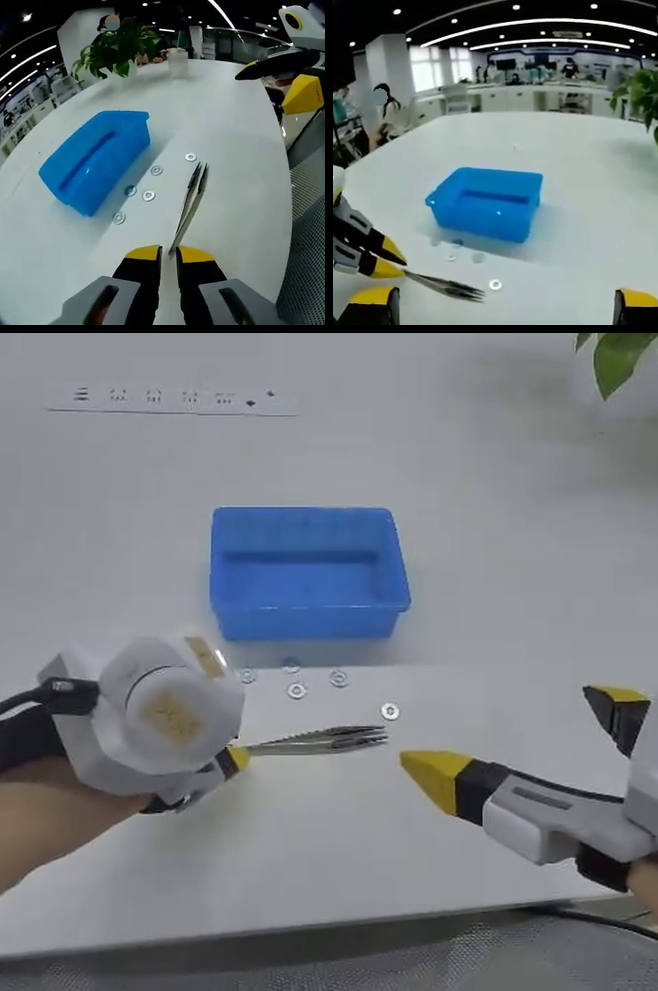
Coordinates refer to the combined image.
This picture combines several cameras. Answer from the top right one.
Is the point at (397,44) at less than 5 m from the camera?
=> Yes
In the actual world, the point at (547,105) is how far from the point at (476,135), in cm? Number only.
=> 294.9
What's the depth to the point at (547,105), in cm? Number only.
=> 338.4
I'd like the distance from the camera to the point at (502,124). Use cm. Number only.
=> 87.3
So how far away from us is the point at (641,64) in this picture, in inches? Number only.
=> 158.3
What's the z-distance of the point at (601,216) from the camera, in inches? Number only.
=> 11.5
